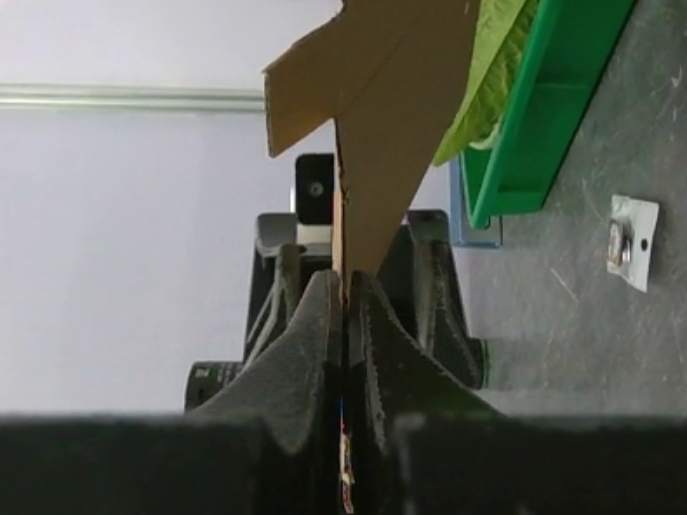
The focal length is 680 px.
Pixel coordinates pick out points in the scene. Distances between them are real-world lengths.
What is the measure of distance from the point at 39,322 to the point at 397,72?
3.137ft

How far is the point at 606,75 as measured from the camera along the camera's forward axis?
457 millimetres

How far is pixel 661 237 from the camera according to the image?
1.256ft

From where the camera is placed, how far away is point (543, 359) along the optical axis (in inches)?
23.71

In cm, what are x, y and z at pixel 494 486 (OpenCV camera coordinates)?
(0.8, 1.2, 3.7)

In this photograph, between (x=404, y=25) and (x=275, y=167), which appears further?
(x=275, y=167)

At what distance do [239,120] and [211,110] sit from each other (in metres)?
0.047

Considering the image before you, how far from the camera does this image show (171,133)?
1.062 metres

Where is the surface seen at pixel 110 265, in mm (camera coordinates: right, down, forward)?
(-339, 10, 998)

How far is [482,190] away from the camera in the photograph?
564mm

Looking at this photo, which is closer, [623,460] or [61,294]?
[623,460]

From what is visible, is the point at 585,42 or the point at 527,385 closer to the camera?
the point at 585,42

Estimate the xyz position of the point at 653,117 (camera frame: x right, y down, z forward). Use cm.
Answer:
(18.2, -8.2, 38.9)

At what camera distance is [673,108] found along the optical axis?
0.366 metres

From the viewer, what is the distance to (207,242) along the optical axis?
1.017 metres

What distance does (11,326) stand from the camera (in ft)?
3.154

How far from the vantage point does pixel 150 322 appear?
3.209 ft

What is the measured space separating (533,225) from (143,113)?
2.251 ft

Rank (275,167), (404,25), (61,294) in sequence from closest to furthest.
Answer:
(404,25)
(61,294)
(275,167)

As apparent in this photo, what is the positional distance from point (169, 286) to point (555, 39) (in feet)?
2.342

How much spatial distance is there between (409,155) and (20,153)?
104.1 cm

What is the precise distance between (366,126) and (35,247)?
97.8cm

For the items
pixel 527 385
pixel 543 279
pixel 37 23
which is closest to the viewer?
pixel 543 279
